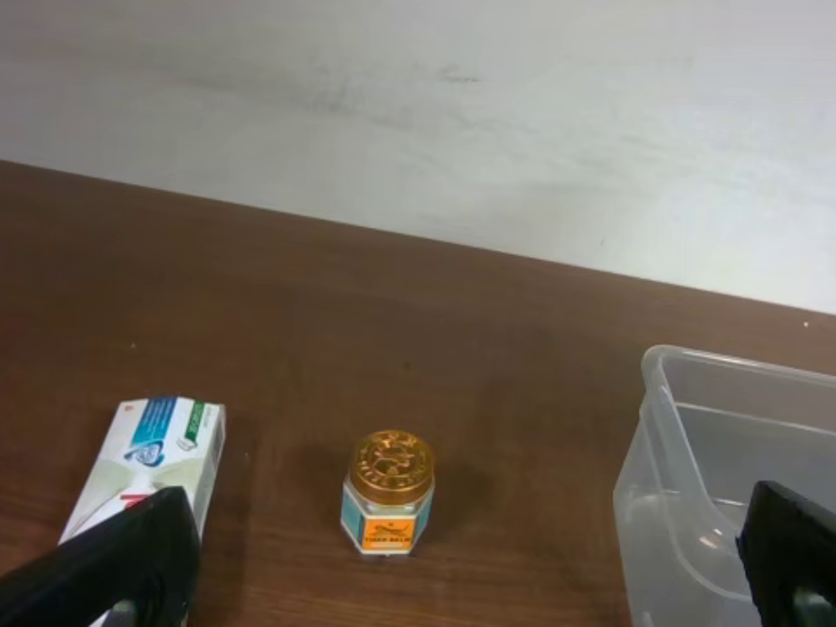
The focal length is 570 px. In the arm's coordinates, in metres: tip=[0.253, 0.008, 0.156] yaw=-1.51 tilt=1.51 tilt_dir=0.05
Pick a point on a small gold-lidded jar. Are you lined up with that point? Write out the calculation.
Small gold-lidded jar: at (391, 478)
Going straight down, the gripper lands: below the image
Offset right in the image ≈ -0.017 m
Offset up in the image ≈ 0.119 m
Image right, in the arm's axes = (cos(yaw), sin(yaw)) = (cos(-1.51), sin(-1.51)) = (0.061, -0.998)
Image up, in the arm's axes = (-sin(yaw), cos(yaw)) = (0.998, 0.061)
Move = offset right · image right + offset up · image up = -0.017 · (0.061, -0.998) + 0.119 · (0.998, 0.061) = (0.118, 0.024) m
New position = tip + move = (0.253, 0.008) + (0.118, 0.024) = (0.371, 0.032) m
Distance to move = √(0.118² + 0.024²) = 0.120 m
Lined up (within 0.02 m)? 0.120 ≥ 0.02, so no
